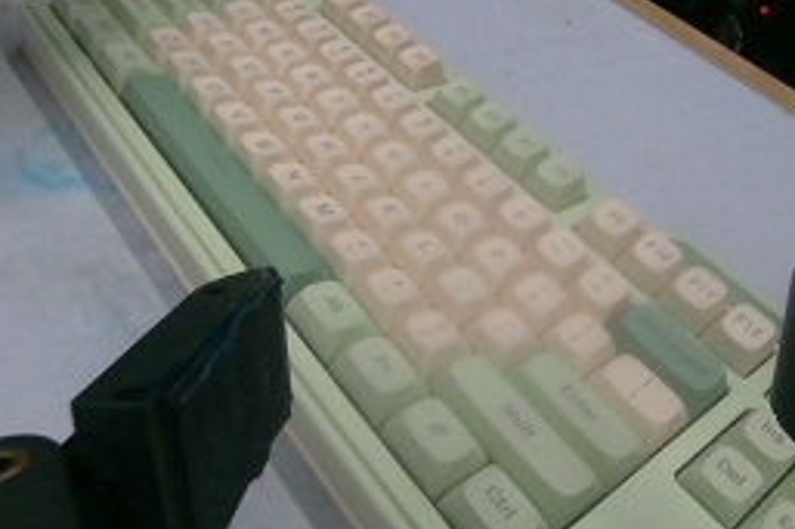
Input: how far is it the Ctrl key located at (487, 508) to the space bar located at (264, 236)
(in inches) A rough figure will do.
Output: 4 inches
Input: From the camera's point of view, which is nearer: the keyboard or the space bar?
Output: the keyboard
